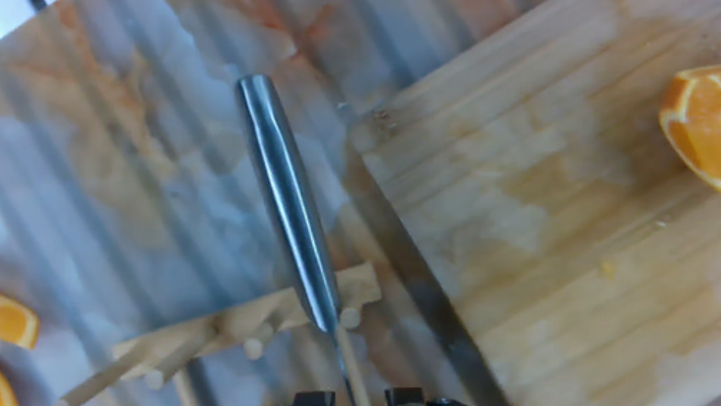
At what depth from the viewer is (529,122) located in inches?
14.00

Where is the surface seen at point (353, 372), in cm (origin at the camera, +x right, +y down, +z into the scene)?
(-0.4, 9.7, 36.7)

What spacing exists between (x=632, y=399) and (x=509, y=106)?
0.175 m

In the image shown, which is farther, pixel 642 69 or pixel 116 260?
pixel 116 260

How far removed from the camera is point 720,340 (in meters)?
0.352

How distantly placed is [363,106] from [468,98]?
60 millimetres

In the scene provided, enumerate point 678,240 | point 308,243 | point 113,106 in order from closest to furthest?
point 308,243 < point 678,240 < point 113,106

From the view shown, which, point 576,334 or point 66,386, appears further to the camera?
point 66,386

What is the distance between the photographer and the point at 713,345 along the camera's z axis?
0.352m

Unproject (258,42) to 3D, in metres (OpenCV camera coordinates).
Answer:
(-0.058, -0.092, 0.376)

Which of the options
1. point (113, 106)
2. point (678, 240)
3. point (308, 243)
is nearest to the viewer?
point (308, 243)

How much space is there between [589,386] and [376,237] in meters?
0.144

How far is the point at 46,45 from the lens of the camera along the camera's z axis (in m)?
0.379

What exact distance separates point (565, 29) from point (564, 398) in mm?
202

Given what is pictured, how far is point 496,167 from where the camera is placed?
0.356m

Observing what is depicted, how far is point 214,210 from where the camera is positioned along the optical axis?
377 mm

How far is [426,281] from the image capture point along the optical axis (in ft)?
1.227

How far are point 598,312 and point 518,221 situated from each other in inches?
2.61

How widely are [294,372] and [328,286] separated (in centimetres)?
11.6

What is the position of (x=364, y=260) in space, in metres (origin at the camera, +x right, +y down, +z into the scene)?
(0.003, 0.033, 0.375)

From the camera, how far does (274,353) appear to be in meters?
0.377

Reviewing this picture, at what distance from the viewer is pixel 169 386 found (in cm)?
37.9
